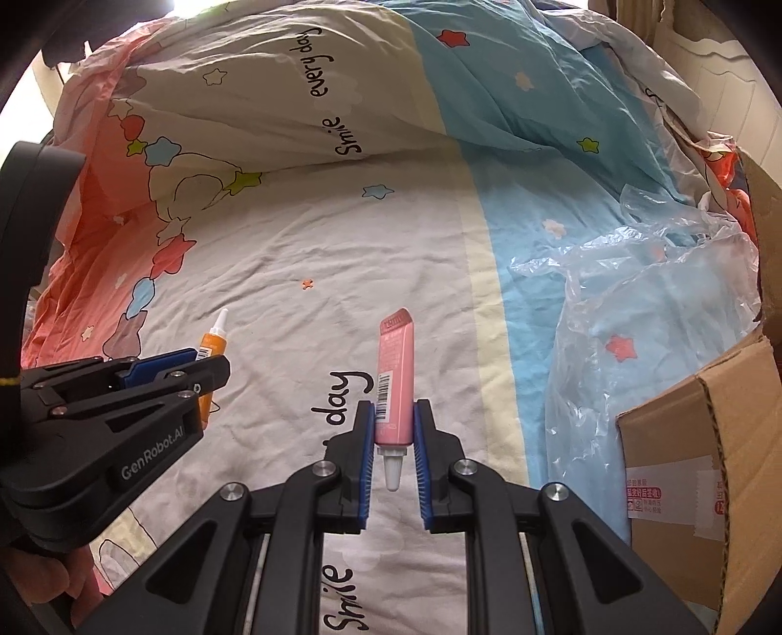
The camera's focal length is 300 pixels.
Input: How long is it, the pink tube in meters?
Output: 0.076 metres.
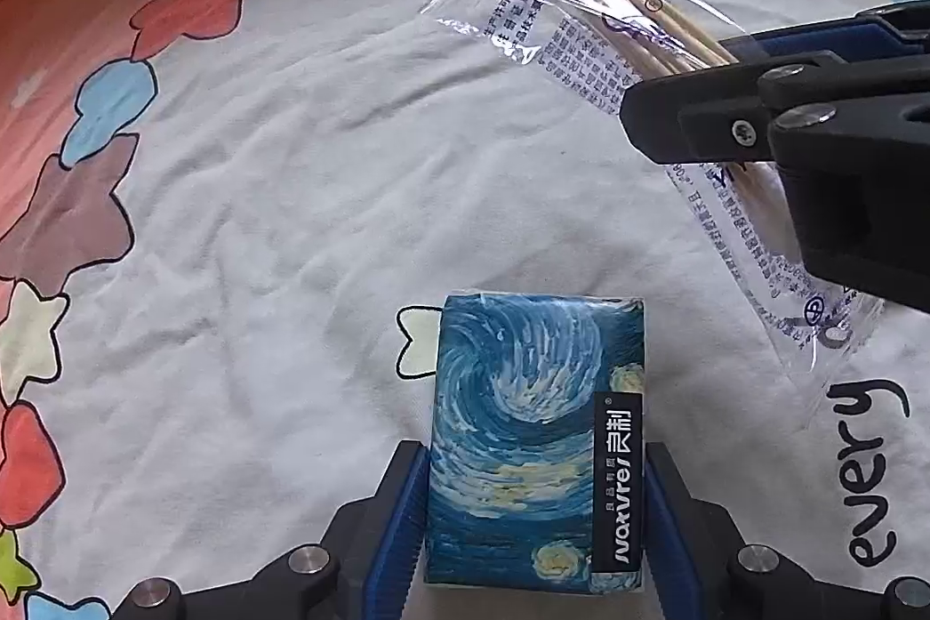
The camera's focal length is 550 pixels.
Input: How long is it, the blue swirl-print tissue pack in meters?
Output: 0.062 metres.
